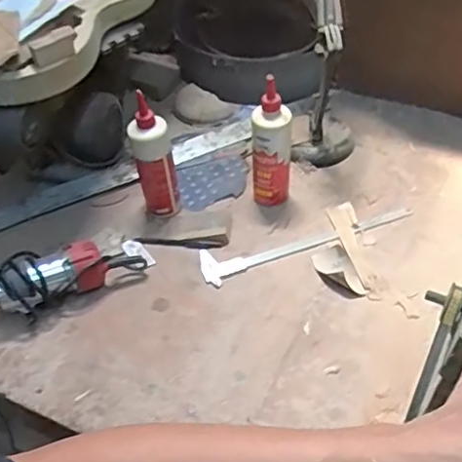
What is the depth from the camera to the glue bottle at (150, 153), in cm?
96.7
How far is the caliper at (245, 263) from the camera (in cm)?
99.2
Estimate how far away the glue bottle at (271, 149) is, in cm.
96.9
